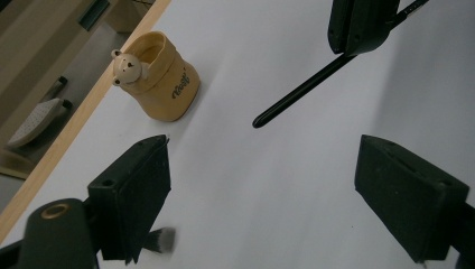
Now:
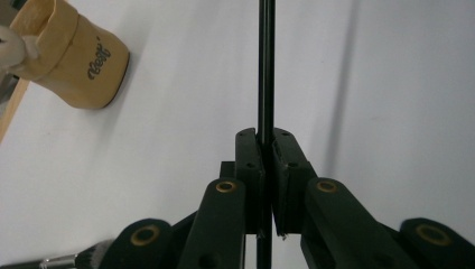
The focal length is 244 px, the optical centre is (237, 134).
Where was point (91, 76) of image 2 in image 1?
[173, 96]
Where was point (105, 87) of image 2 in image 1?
[180, 106]
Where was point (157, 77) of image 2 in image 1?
[223, 104]
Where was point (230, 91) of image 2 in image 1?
[284, 124]
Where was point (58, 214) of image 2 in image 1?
hidden
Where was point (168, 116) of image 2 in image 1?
[230, 136]
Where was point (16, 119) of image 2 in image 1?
[92, 119]
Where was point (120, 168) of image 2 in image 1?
[183, 171]
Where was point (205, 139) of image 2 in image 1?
[260, 158]
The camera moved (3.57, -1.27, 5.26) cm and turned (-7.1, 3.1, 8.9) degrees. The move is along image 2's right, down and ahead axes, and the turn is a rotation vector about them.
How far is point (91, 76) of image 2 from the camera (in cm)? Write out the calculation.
Same point in image 1: (173, 96)
Lens distortion: small
Without the rotation = (173, 96) rotated by (7.1, -3.1, -8.9) degrees = (149, 75)
Parallax in x = 149 − 91 = 58 px
Pixels from centre = 149 − 237 = -88 px
Depth = (focal length × move right − pixels from centre × move ahead) / parallax = (244 × 3.57 − (-88) × 5.26) / 58 = (871.08 − (-462.88)) / 58 = 1333.96 / 58 = 23.0 cm
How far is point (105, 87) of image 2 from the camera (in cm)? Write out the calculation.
Same point in image 1: (180, 106)
Lens distortion: small
Without the rotation = (180, 106) rotated by (7.1, -3.1, -8.9) degrees = (158, 85)
Parallax in x = 158 − 105 = 53 px
Pixels from centre = 158 − 237 = -79 px
Depth = (focal length × move right − pixels from centre × move ahead) / parallax = (244 × 3.57 − (-79) × 5.26) / 53 = (871.08 − (-415.54)) / 53 = 1286.62 / 53 = 24.3 cm
